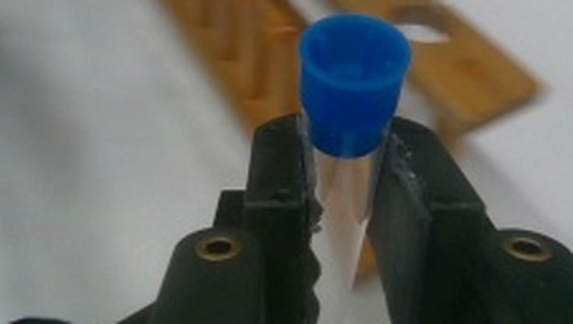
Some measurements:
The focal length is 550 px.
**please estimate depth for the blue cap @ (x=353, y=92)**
roughly 0.064 metres

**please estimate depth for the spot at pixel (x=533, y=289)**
roughly 0.063 metres

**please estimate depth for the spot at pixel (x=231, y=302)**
roughly 0.061 metres

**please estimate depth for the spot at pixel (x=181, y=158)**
roughly 0.265 metres

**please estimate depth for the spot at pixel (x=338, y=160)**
roughly 0.076 metres

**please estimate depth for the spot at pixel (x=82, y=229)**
roughly 0.239 metres

